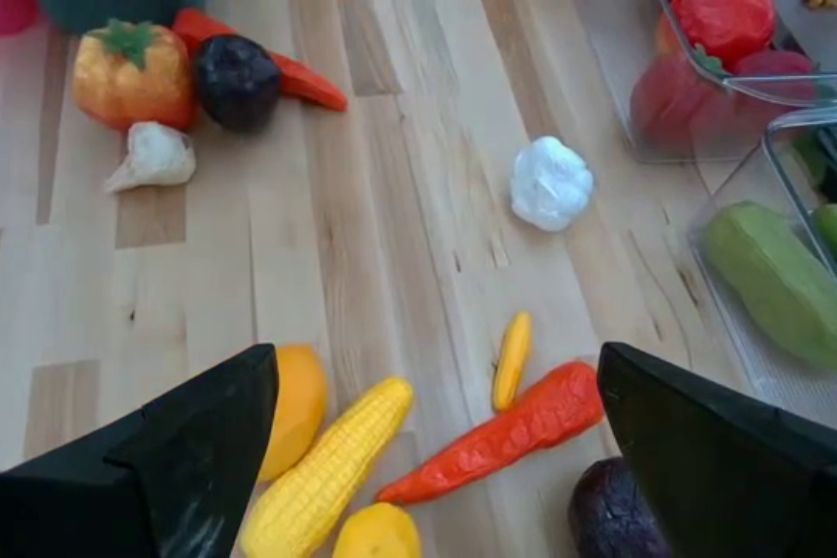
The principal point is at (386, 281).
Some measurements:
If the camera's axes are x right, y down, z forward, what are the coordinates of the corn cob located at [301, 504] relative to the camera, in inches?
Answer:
[-1.8, 4.3, 9.7]
